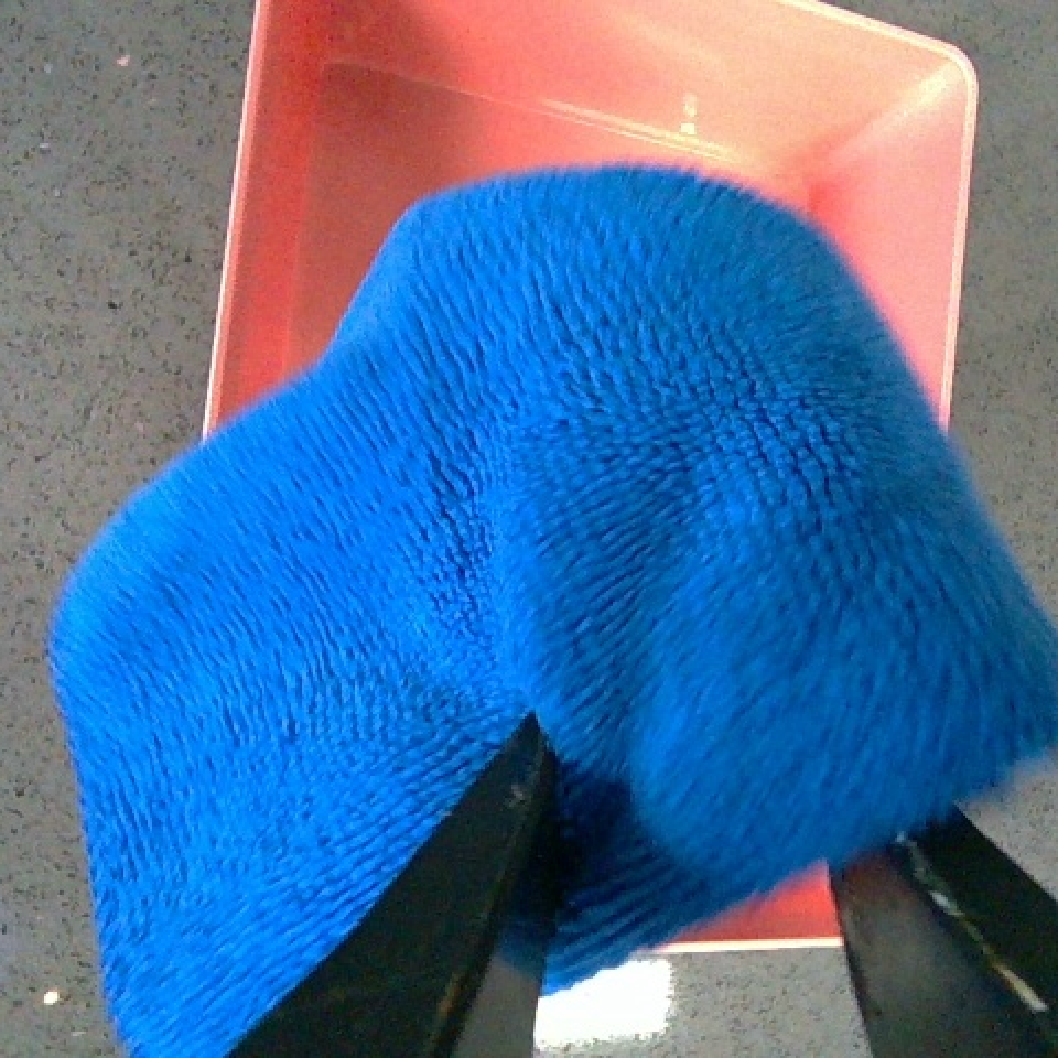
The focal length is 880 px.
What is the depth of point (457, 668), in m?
0.11
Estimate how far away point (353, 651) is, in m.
0.12
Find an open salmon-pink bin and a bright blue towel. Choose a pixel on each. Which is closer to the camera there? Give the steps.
Open salmon-pink bin: pixel (600, 111), depth ≈ 36.0 cm
Bright blue towel: pixel (558, 596), depth ≈ 9.3 cm
Comparison: 9.3 < 36.0
Answer: bright blue towel
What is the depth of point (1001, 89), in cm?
44.9
